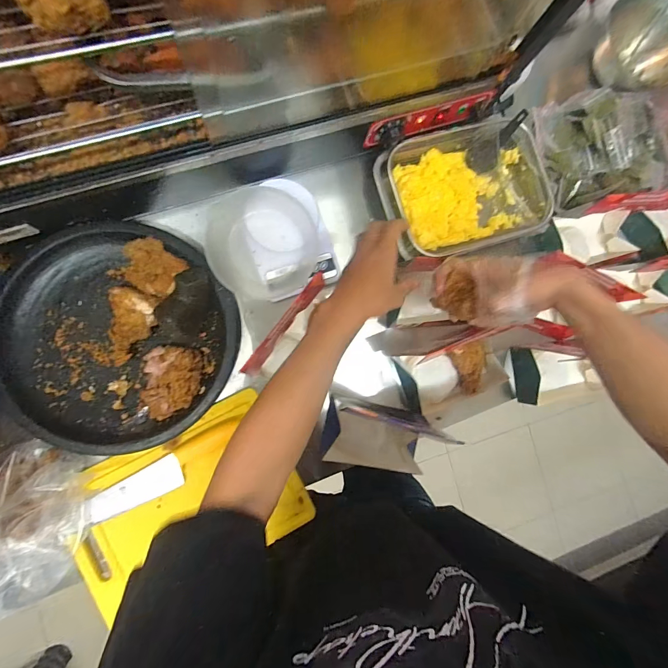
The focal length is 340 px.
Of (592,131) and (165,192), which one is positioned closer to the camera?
(165,192)

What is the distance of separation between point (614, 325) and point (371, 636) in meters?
0.355

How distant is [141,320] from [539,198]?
0.739 m

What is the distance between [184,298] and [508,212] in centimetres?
62.6

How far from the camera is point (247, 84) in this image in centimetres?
42.1

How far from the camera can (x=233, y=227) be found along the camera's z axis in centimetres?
57.4

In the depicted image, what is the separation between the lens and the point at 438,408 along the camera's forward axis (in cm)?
63.7

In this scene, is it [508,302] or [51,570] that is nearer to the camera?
[508,302]

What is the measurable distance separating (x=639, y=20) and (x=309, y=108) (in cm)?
69.6

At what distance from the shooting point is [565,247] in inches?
25.15

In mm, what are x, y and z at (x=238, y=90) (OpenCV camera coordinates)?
(-117, -298, 419)

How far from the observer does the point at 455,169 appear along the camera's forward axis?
0.627 m

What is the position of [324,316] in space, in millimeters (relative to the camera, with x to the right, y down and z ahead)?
(-10, -19, 364)

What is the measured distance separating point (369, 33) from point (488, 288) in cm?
45.7

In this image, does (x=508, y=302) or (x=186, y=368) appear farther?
(x=186, y=368)

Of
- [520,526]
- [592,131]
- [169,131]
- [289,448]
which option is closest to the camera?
[289,448]

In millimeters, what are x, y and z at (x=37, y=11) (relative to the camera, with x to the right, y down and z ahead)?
(-269, -293, 311)

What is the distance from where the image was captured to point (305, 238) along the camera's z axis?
0.581 m

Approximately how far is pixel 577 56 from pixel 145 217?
3.218ft

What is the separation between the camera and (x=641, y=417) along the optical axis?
0.340 metres

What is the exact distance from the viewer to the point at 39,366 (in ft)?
1.712

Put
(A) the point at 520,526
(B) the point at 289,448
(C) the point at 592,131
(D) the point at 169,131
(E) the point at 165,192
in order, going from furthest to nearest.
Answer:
(A) the point at 520,526
(C) the point at 592,131
(E) the point at 165,192
(D) the point at 169,131
(B) the point at 289,448

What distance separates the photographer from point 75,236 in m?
0.530
